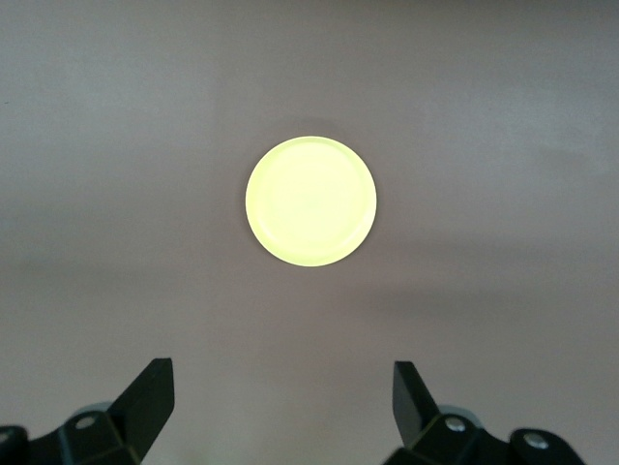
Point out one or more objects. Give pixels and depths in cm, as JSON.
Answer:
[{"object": "yellow plate", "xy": [311, 201], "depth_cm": 54.3}]

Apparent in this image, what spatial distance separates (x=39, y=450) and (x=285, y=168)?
0.460m

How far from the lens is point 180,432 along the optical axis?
616 millimetres

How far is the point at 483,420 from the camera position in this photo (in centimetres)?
62.3

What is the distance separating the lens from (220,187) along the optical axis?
21.21 inches

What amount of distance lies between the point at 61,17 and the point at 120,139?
0.549 ft

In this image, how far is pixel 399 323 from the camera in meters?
0.587

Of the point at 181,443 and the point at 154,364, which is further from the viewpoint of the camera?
the point at 181,443

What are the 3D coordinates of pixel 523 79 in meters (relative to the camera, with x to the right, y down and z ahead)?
(0.298, -0.217, 0.522)

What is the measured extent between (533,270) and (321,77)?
0.432m

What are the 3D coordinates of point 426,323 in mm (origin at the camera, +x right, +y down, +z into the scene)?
(180, 140, 588)

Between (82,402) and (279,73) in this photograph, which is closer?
(279,73)

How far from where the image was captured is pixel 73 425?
0.104 meters

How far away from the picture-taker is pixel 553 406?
621 mm

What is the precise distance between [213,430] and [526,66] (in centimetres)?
73.4

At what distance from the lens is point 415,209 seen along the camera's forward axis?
1.815 ft

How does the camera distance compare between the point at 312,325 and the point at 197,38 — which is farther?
the point at 312,325

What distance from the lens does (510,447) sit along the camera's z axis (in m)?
0.100
